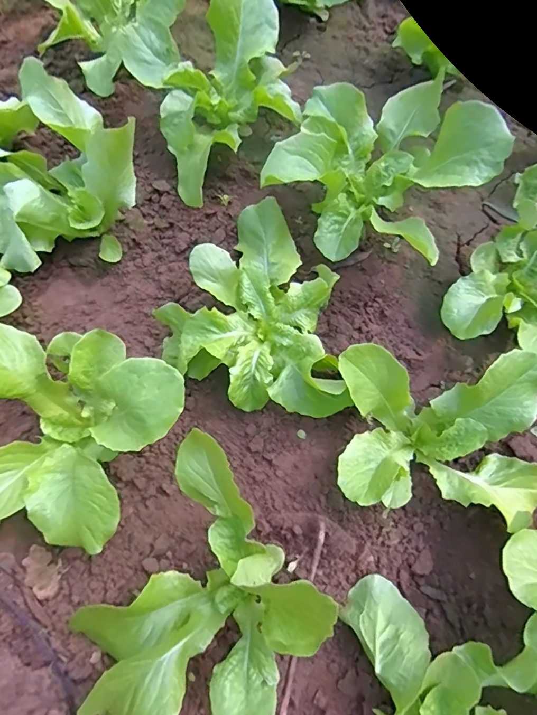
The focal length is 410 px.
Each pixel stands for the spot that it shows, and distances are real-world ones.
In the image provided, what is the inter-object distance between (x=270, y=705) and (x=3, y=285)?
59.6 centimetres

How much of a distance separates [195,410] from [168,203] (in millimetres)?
358

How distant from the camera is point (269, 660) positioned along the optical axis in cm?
43.3

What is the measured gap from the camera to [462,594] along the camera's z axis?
546 millimetres

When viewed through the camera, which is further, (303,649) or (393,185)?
(393,185)

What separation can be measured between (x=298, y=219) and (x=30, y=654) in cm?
67.9

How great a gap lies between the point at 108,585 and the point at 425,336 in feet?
1.83

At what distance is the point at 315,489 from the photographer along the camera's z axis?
0.57 meters

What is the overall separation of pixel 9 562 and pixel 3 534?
3.5 cm

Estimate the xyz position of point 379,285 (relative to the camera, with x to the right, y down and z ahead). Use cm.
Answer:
(17.6, -11.4, 65.6)

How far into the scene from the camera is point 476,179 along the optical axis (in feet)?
1.71

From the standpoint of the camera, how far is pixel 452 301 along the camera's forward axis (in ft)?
1.94

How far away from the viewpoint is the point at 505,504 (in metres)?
0.52

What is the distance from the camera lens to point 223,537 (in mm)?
470

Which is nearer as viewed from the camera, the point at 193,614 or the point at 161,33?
the point at 193,614

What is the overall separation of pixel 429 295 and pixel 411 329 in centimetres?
7.0

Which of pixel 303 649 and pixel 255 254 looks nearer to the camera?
pixel 303 649

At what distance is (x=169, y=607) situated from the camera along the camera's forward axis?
1.573ft

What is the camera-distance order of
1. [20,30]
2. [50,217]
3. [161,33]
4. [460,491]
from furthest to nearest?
[20,30], [161,33], [50,217], [460,491]

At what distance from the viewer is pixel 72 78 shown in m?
0.76

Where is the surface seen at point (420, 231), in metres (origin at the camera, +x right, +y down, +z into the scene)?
(0.215, -0.178, 0.580)

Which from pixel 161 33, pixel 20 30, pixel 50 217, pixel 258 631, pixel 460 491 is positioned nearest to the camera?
pixel 258 631

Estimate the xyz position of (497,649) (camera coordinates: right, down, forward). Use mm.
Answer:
(287, 366, 516)
